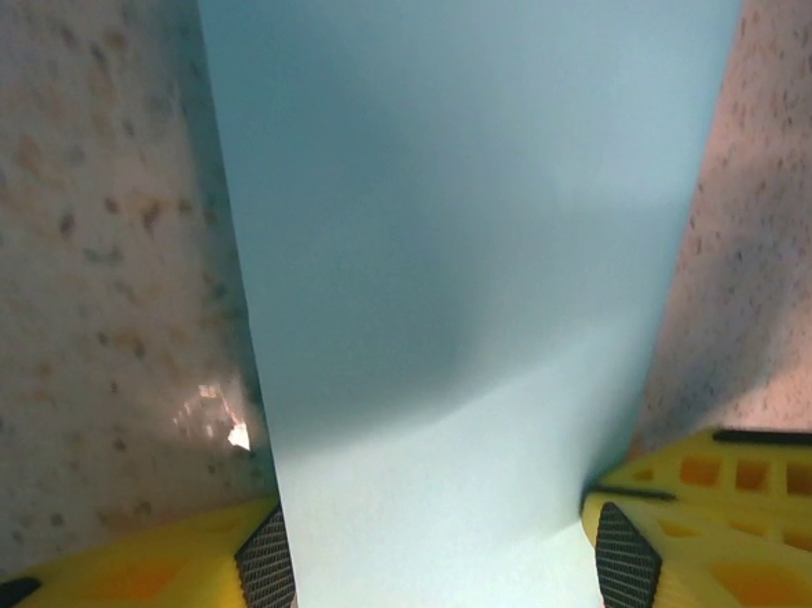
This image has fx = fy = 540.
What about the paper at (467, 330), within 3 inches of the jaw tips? Yes
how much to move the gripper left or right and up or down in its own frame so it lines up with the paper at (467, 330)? 0.1 inches to the right; 1.0 inches up
